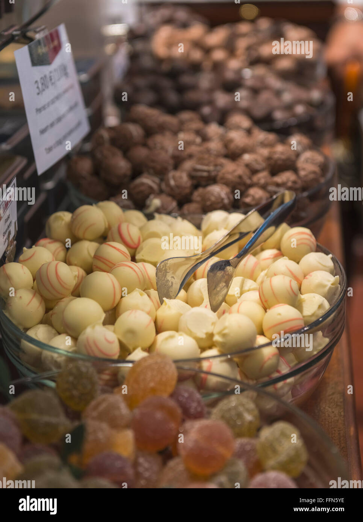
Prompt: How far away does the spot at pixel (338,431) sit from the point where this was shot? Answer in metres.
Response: The depth is 0.535 metres.

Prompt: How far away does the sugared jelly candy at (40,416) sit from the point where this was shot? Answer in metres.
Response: The depth is 0.425 metres.

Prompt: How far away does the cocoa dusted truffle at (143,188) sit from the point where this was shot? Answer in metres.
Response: The depth is 0.701 metres.

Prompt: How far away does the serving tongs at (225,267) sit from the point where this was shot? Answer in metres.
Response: The depth is 0.563 metres.

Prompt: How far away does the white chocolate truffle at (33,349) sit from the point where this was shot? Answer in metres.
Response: The depth is 0.494 metres.

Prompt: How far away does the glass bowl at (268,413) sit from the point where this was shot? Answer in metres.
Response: The depth is 0.439 metres.

